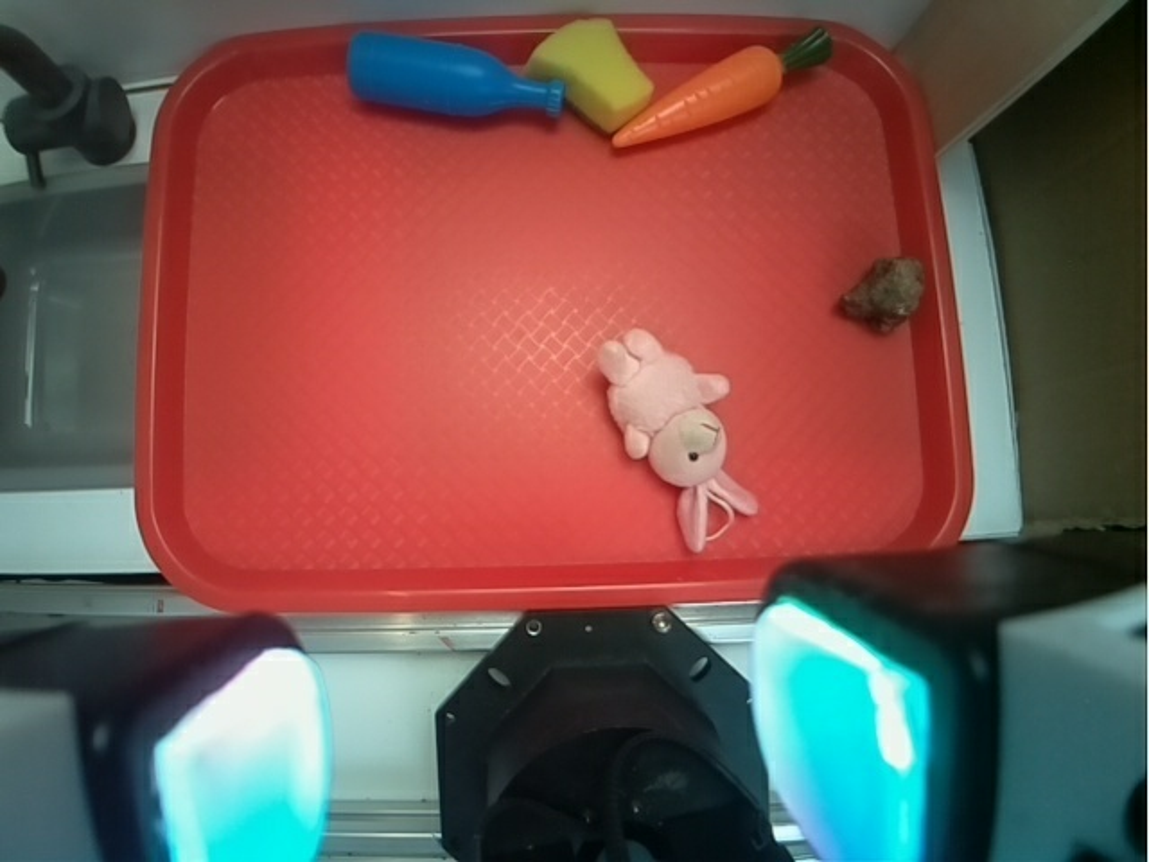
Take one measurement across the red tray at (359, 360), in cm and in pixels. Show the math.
Real size ≈ 42.4 cm
Edges: (140, 319), (955, 316)
Size in pixels = √((955 - 140)² + (319 - 316)²) = 815 px
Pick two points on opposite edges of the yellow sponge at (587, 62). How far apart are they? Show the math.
Real size ≈ 6.2 cm
Edges: (550, 34), (646, 107)
Size in pixels = √((646 - 550)² + (107 - 34)²) = 121 px
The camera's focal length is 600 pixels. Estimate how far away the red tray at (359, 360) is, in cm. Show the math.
Distance = focal length · real size / size in pixels = 600 · 42.4 / 815 = 31.2 cm
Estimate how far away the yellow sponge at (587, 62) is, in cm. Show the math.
Distance = focal length · real size / size in pixels = 600 · 6.2 / 121 = 30.7 cm
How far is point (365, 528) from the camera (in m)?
0.301
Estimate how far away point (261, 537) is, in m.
0.300
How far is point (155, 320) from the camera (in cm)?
29.4
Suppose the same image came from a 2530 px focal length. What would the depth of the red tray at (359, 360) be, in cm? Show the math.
Distance = focal length · real size / size in pixels = 2530 · 42.4 / 815 = 131.6 cm
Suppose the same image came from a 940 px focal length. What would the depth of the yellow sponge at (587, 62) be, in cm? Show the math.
Distance = focal length · real size / size in pixels = 940 · 6.2 / 121 = 48.2 cm
